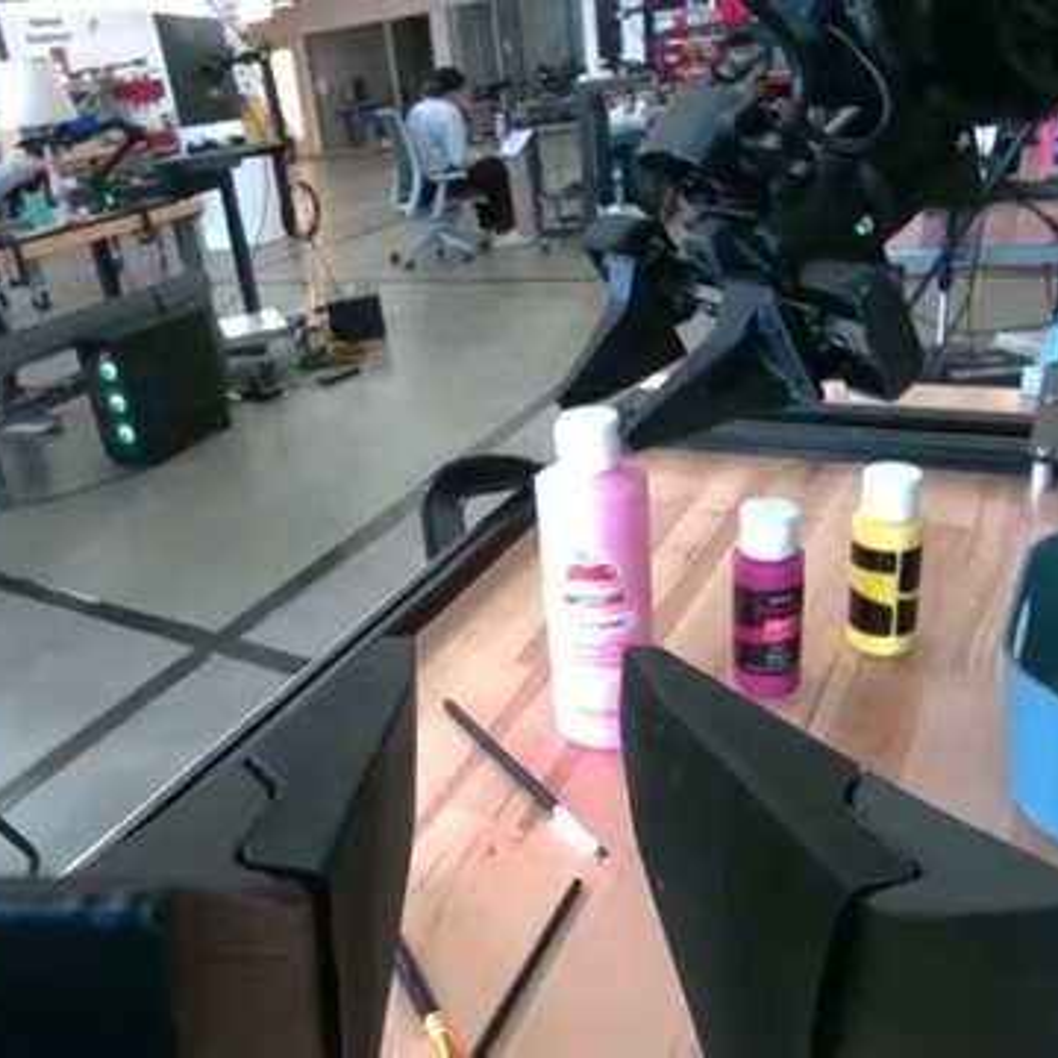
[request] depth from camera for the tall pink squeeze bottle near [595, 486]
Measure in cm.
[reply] 40.5 centimetres, roughly.
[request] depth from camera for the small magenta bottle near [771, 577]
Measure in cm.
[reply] 45.0 centimetres, roughly.
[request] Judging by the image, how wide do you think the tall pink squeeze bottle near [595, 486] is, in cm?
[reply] Something like 4.5 centimetres.
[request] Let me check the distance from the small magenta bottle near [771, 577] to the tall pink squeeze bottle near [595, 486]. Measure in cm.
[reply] It's about 11.0 centimetres.
